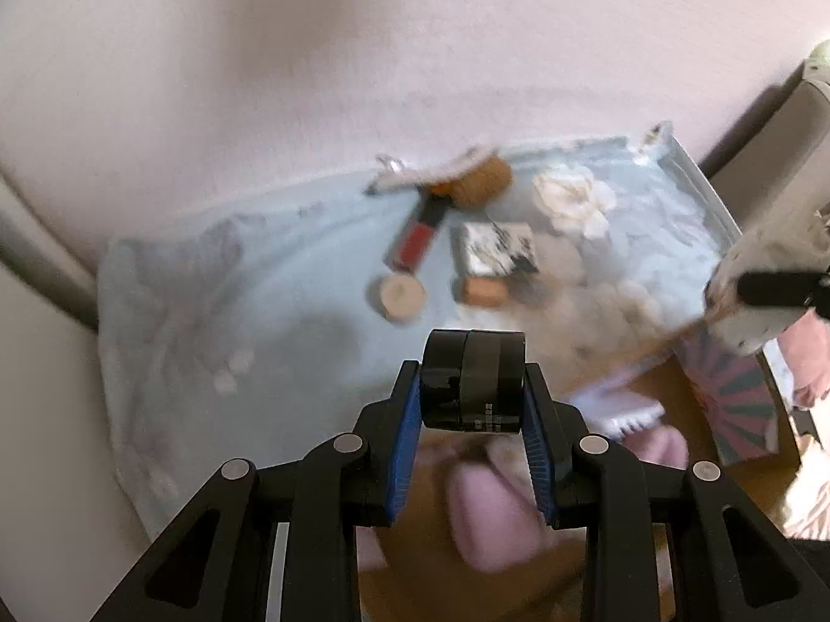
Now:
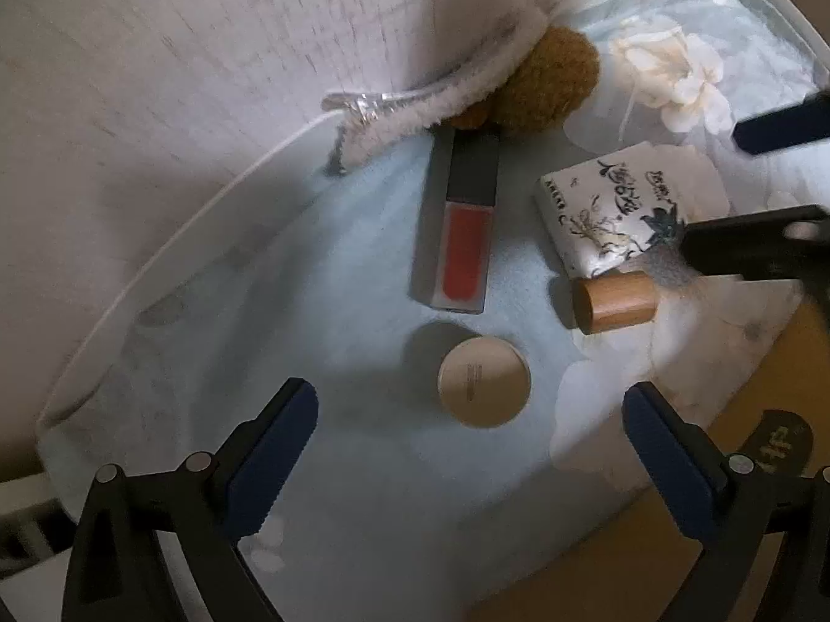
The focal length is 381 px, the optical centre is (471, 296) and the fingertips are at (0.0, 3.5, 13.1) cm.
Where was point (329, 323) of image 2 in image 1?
[337, 259]
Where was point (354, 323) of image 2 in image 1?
[350, 262]
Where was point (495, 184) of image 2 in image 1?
[441, 222]
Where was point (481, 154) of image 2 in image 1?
[438, 207]
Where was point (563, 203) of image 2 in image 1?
[469, 237]
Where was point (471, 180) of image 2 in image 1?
[430, 217]
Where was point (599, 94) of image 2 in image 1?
[509, 196]
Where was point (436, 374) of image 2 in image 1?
[382, 287]
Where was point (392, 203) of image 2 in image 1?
[390, 217]
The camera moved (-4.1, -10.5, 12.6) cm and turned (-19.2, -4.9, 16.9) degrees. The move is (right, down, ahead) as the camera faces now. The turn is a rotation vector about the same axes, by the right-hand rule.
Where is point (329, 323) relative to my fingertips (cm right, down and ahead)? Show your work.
In image 1: (337, 259)
Lens distortion: small
Without the rotation = (337, 259) rotated by (19.2, 4.9, -16.9) degrees = (339, 165)
Shift in y = 165 - 323 = -158 px
Pixels from centre = 165 - 296 = -131 px
Depth = (focal length * move down - pixels from centre * move ahead) / shift = (381 * (-10.5) - (-131) * 12.6) / (-158) = (-4000.5 - (-1650.6)) / (-158) = -2349.9 / (-158) = 14.9 cm
Right of the camera: about -5.8 cm
Down from the camera: about 1.1 cm
From the fingertips = (right, down, depth) - fingertips = (-5.8, 1.1, 14.9) - (0.0, 3.5, 13.1) = (-5.8, -2.4, 1.8) cm
Is that point where the fingertips would close? no
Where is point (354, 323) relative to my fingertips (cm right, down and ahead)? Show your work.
In image 1: (350, 262)
Lens distortion: small
Without the rotation = (350, 262) rotated by (19.2, 4.9, -16.9) degrees = (353, 164)
Shift in y = 164 - 323 = -159 px
Pixels from centre = 164 - 296 = -132 px
Depth = (focal length * move down - pixels from centre * move ahead) / shift = (381 * (-10.5) - (-132) * 12.6) / (-159) = (-4000.5 - (-1663.2)) / (-159) = -2337.3 / (-159) = 14.7 cm
Right of the camera: about -4.7 cm
Down from the camera: about 1.1 cm
From the fingertips = (right, down, depth) - fingertips = (-4.7, 1.1, 14.7) - (0.0, 3.5, 13.1) = (-4.7, -2.4, 1.6) cm
Is that point where the fingertips would close? no
